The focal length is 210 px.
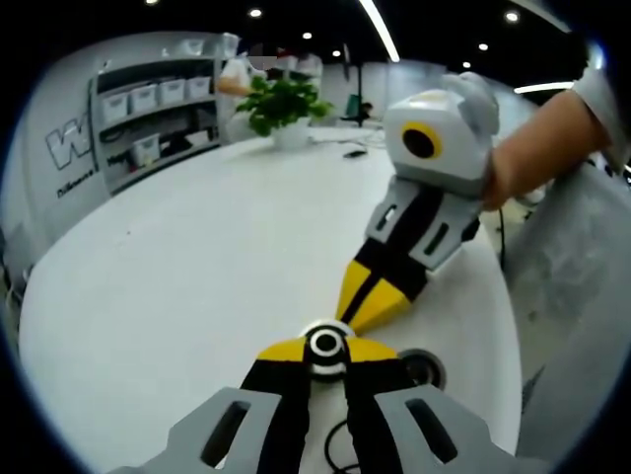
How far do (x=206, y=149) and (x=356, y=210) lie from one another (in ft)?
8.800

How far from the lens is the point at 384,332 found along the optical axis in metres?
0.146

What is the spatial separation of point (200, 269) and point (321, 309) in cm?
14.4

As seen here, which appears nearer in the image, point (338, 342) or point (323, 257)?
point (338, 342)

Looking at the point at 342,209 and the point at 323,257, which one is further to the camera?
the point at 342,209

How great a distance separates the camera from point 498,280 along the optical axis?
17.6 centimetres

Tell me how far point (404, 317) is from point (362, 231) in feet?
0.425

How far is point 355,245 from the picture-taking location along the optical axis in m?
0.235

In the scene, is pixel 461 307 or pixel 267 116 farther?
pixel 267 116

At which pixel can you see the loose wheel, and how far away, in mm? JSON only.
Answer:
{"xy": [422, 367], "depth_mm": 101}

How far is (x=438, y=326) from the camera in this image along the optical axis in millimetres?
144

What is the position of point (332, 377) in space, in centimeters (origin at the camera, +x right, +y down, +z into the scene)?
(0.7, 8.4, 11.1)

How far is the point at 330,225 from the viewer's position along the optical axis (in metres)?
0.273

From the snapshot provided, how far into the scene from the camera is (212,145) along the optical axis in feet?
7.234

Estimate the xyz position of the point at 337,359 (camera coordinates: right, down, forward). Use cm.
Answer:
(0.9, 7.0, 11.2)

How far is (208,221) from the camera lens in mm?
295

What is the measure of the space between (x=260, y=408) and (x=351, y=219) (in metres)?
0.254

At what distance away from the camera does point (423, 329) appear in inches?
5.65
